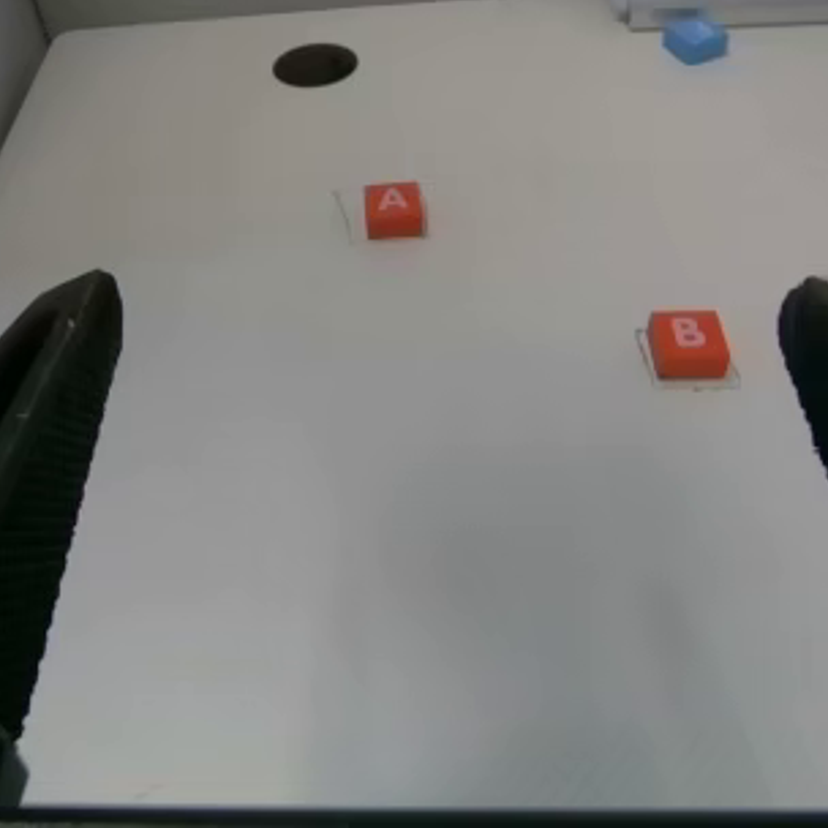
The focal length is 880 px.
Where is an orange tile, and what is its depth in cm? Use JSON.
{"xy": [685, 336], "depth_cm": 39.2}
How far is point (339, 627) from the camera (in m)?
0.321
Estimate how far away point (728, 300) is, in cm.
42.6
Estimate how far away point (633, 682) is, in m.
0.300
